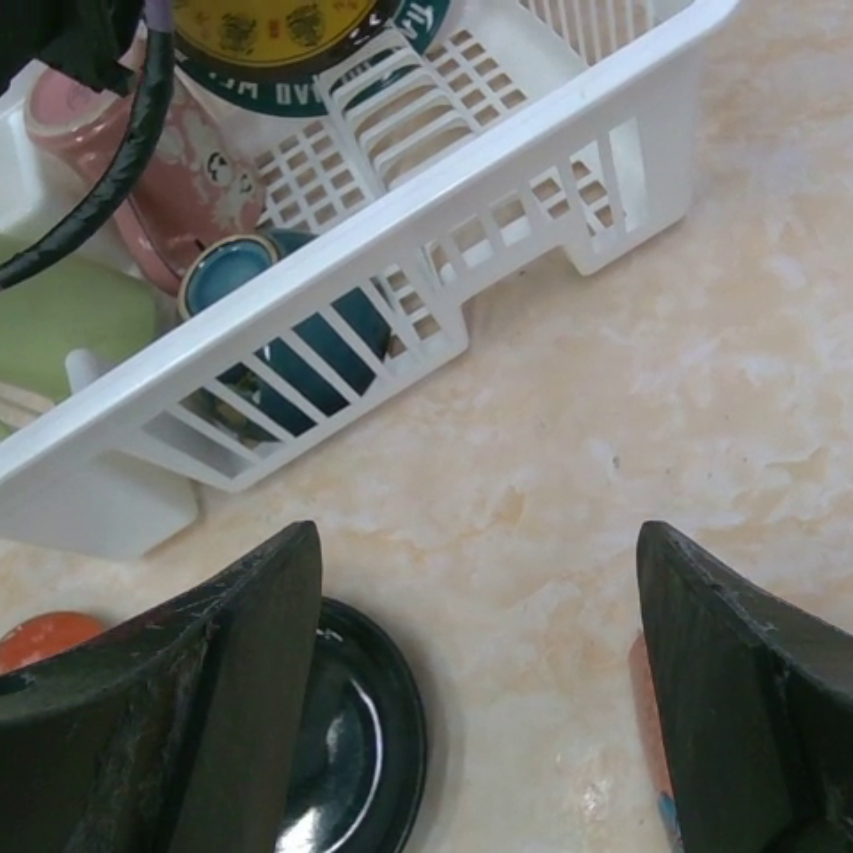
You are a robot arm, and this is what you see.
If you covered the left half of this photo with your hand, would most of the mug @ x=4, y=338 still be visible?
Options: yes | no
no

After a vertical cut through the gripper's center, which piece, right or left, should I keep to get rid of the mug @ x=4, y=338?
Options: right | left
right

